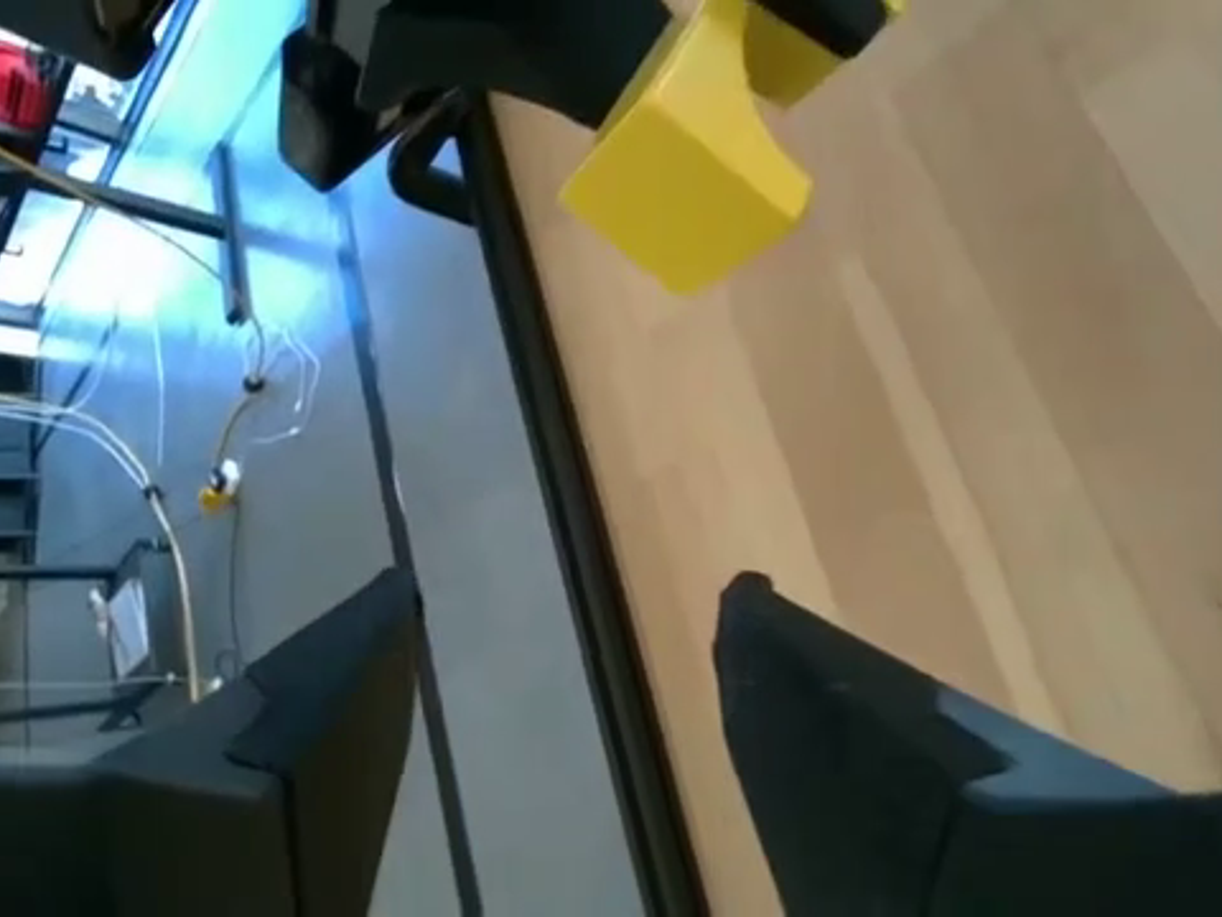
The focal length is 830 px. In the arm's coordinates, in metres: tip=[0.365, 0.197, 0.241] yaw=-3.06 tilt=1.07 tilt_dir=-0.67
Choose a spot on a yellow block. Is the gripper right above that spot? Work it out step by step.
Yellow block: at (691, 166)
Going straight down, the gripper lands at: (1158, 666)
Gap right in the image ≈ 0.015 m (measured in the arm's xy plane; from this camera angle, the point appears left of the landing spot)
Gap up in the image ≈ 0.067 m
Image right, in the arm's axes = (cos(yaw), sin(yaw)) = (cos(-3.06), sin(-3.06)) = (-0.997, -0.082)
Image up, in the arm's axes = (-sin(yaw), cos(yaw)) = (0.082, -0.997)
Move = gap right × image right + gap up × image up = 0.015 × (-0.997, -0.082) + 0.067 × (0.082, -0.997) = (-0.009, -0.068) m
Goal = tip + move = (0.365, 0.197) + (-0.009, -0.068) = (0.356, 0.129) m
Distance to move = √((-0.009)² + (-0.068)²) = 0.069 m
Lined up (within 0.02 m)? 0.069 ≥ 0.02, so no
